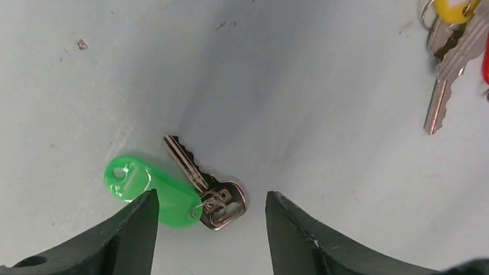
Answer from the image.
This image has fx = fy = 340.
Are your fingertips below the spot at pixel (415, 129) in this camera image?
Yes.

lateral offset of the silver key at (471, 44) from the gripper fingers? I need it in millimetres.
107 mm to the right.

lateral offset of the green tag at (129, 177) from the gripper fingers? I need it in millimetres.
38 mm to the left.

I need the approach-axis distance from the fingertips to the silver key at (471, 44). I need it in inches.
1.7 in.

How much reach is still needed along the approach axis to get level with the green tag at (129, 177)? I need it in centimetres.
1.2 cm.

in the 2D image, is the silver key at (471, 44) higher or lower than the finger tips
Higher.

